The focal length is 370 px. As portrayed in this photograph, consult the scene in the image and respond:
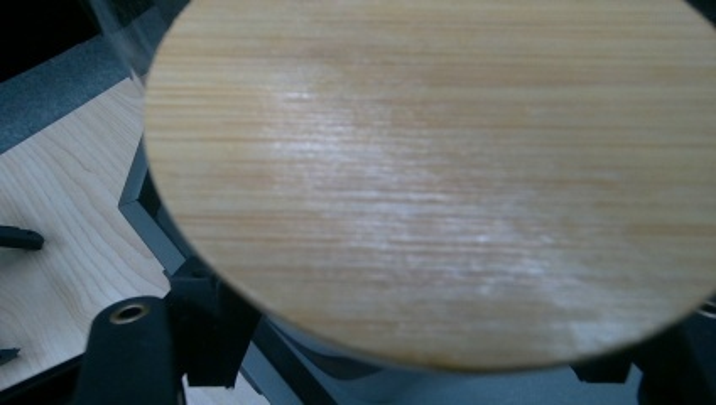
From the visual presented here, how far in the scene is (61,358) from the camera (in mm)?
288

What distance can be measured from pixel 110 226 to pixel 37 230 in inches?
2.64

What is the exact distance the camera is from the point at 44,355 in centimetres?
28.9

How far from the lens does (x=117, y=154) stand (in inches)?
14.79

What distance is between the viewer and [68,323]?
11.82 inches

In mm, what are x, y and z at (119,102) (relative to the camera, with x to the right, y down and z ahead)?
(-266, -114, 407)

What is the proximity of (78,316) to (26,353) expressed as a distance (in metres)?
0.04

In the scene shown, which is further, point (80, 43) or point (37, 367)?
point (80, 43)

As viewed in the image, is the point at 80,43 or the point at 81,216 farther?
the point at 80,43

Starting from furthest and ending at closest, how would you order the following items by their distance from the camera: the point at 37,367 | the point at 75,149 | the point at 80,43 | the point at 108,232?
the point at 80,43 → the point at 75,149 → the point at 108,232 → the point at 37,367

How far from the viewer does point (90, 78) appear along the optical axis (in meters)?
1.17

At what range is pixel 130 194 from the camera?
185mm

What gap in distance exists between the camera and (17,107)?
3.651 feet

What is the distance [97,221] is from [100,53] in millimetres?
1189

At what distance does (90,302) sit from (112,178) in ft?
0.41

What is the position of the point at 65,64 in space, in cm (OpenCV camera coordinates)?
(-95.6, -45.5, 119.3)

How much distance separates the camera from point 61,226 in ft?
1.11
